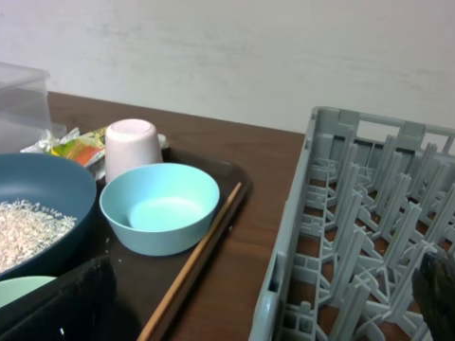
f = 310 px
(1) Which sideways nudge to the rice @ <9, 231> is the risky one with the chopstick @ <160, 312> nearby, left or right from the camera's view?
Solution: right
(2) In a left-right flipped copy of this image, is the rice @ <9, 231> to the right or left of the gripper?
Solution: right
